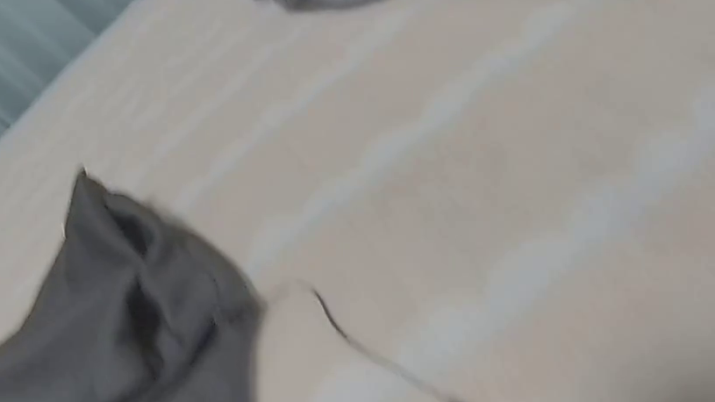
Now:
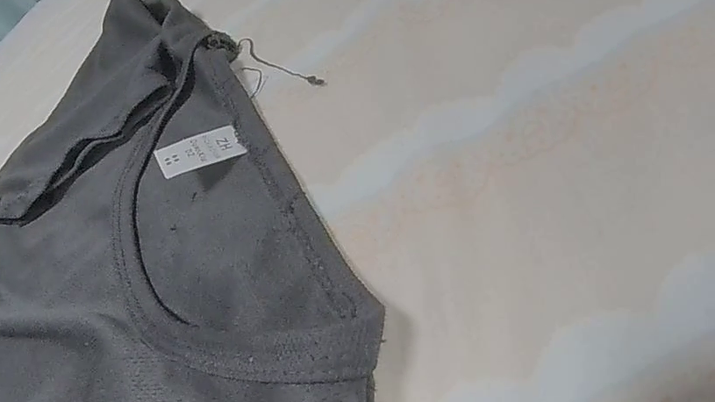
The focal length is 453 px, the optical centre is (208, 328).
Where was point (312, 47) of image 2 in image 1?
[444, 340]
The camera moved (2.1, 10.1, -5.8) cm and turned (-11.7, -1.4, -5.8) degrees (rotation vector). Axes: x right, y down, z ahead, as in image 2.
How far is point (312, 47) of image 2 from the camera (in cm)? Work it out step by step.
Match in image 1: (444, 340)
Lens distortion: too large to triangulate
Depth ~ 16.3 cm
